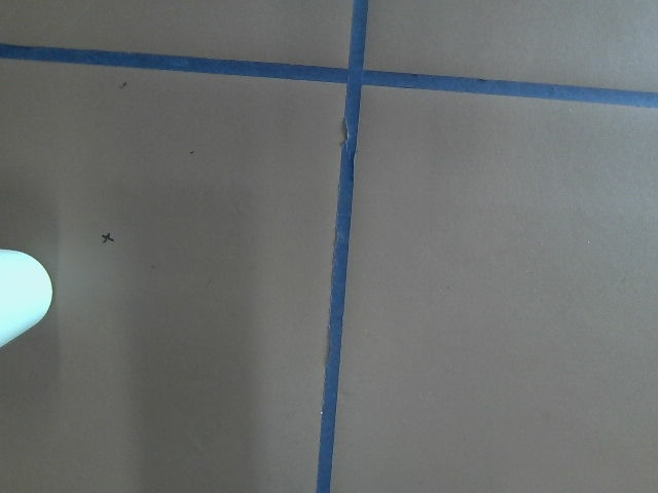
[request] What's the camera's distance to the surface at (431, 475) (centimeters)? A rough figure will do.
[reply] 35 cm.
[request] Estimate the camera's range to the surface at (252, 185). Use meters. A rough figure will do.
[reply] 0.33 m.
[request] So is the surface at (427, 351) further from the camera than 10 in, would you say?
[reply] Yep.
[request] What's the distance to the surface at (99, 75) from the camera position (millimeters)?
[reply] 324 mm.
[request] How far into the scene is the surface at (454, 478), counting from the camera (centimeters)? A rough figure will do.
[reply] 35 cm.
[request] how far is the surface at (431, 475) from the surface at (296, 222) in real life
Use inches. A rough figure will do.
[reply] 8 in.
